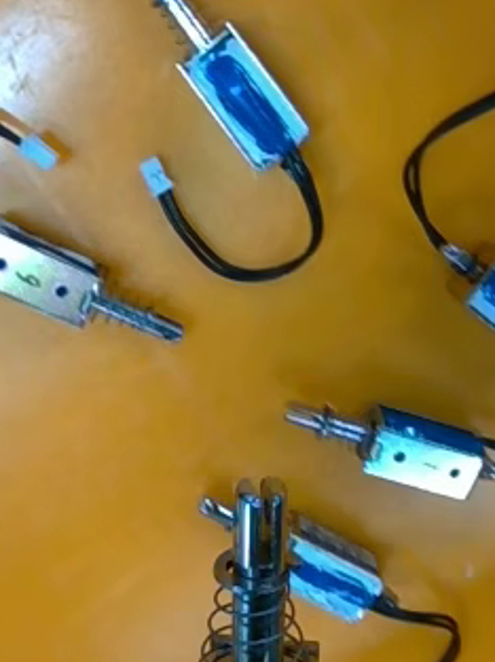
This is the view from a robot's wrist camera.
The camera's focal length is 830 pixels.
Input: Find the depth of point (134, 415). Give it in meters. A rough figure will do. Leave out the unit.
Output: 0.22
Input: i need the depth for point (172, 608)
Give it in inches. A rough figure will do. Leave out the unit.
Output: 9
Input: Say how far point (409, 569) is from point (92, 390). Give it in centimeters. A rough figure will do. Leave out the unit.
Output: 10
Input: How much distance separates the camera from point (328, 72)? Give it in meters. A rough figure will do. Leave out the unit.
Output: 0.20
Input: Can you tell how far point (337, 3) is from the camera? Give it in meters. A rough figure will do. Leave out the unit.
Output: 0.19
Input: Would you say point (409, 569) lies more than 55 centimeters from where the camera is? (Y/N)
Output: N
